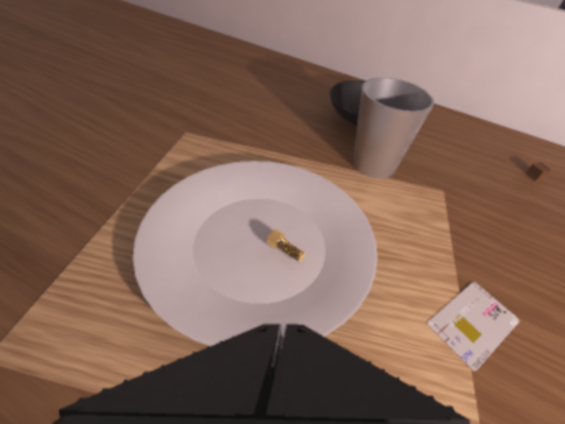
1. The cube at x=538, y=171 is how far from the camera?
0.489 metres
2. The card at x=472, y=325 is how far from the camera?
0.321 metres
3. The cup at x=388, y=124 is how far from the camera?
0.396 metres
4. The bolt at x=284, y=246 is how far from the camera?
0.352 metres
